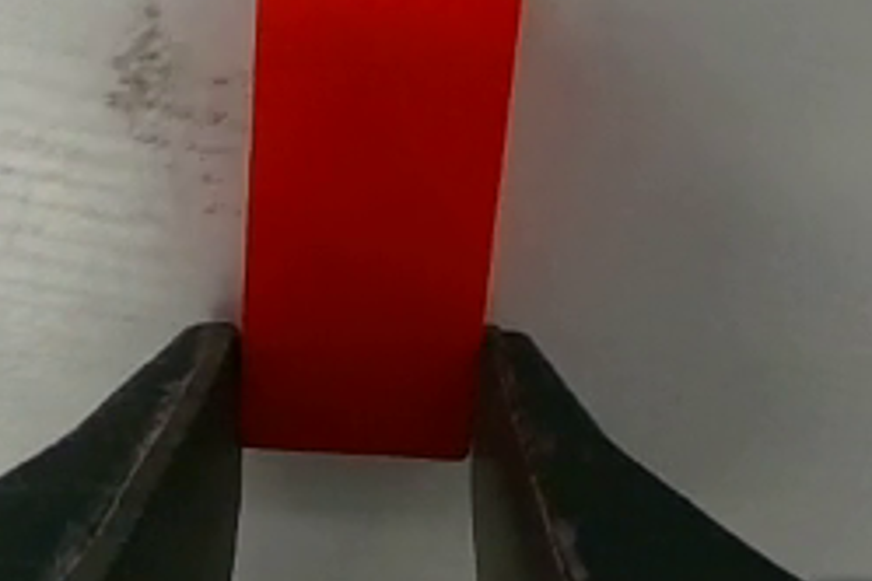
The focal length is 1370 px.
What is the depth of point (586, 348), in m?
0.148
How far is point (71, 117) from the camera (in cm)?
13.9
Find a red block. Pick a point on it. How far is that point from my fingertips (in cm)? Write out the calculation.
Where the fingertips would meet: at (359, 359), depth ≈ 14.9 cm
Red block: at (379, 57), depth ≈ 12.6 cm
Ahead = object depth − fingertip depth = 12.6 − 14.9 = -2.3 cm
Right of the fingertips ≈ 0.3 cm
Down from the fingertips ≈ -3.0 cm
Distance = √(ahead² + right² + down²) = √((-2.3)² + 0.3² + (-3.0)²) = 3.8 cm
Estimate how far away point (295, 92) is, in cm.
12.7
